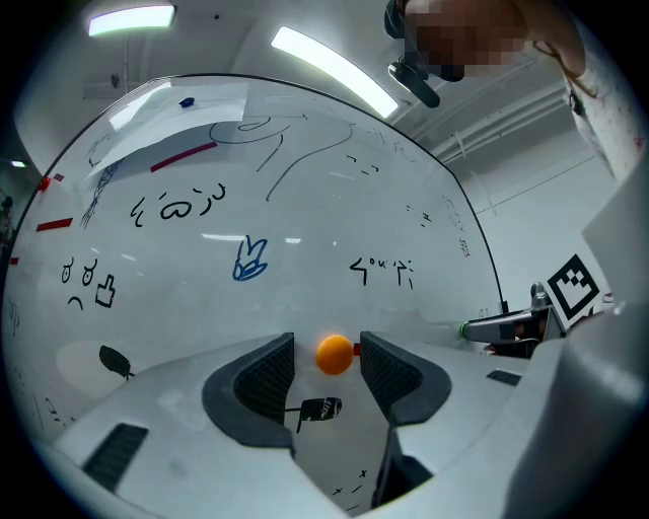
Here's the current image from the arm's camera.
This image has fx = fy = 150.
distance from camera to the spot at (202, 160), in m? Answer: 0.120 meters
Of the two, the spot at (346, 246) and the orange magnet seen at (335, 354), which one is farther back? Answer: The spot at (346, 246)
From the camera's viewpoint, is the spot at (258, 392) closer in than the spot at (299, 276)? Reply YES or NO. Answer: YES
Okay, the spot at (293, 160) versus the spot at (453, 222): which one's closer to the camera? Answer: The spot at (293, 160)
Tell me the distance from the camera to the spot at (455, 327). (in m) Answer: 0.177 meters
For the log: distance between the spot at (202, 160) and the spot at (453, 222), in m? Answer: 0.467 meters
